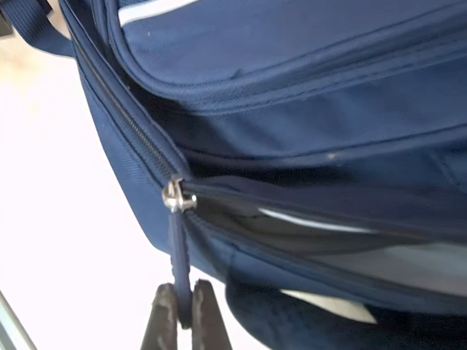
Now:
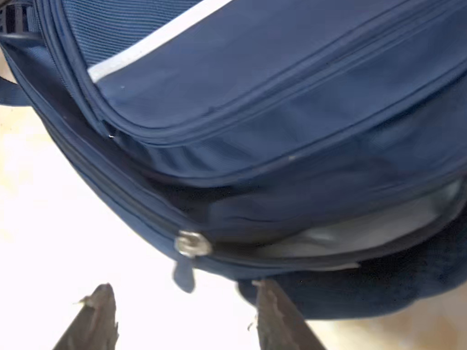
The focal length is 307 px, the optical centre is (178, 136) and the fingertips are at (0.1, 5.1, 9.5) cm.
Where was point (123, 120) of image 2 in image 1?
[139, 69]
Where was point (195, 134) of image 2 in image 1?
[217, 104]
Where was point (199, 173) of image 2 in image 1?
[212, 148]
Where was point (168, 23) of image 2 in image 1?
out of view
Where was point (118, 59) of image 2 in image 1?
[151, 6]
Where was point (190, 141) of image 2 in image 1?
[209, 113]
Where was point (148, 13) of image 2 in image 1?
out of view
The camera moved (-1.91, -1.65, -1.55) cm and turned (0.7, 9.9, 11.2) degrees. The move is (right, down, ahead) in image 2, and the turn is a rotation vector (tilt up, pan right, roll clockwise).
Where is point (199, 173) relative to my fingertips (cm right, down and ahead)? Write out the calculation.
Match in image 1: (212, 148)
Lens distortion: small
Without the rotation = (212, 148) rotated by (-0.7, -9.9, -11.2) degrees = (161, 150)
Disparity in x = 161 - 199 = -38 px
Pixels from centre = 161 - 178 = -17 px
Depth = (focal length × move right - pixels from centre × move ahead) / disparity = (307 × (-1.91) - (-17) × (-1.55)) / (-38) = (-586.37 - 26.35) / (-38) = -612.72 / (-38) = 16.1 cm
Right of the camera = (x - centre x) × depth / focal length = (199 - 178) × 16.1 / 307 = 1.1 cm
Down from the camera = (y - centre y) × depth / focal length = (173 - 136) × 16.1 / 307 = 1.9 cm
From the fingertips = (right, down, depth) - fingertips = (1.1, 1.9, 16.1) - (0.1, 5.1, 9.5) = (1.0, -3.2, 6.6) cm
Between the fingers? no
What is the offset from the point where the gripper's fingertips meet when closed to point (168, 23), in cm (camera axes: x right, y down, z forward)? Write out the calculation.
Match in image 1: out of view, so can't triangulate
Depth ≈ 17.8 cm
Right of the camera ≈ -0.6 cm
Down from the camera ≈ -6.1 cm
From the fingertips = (right, down, depth) - fingertips = (-0.6, -6.1, 17.8) - (0.1, 5.1, 9.5) = (-0.7, -11.2, 8.3) cm
Between the fingers? no
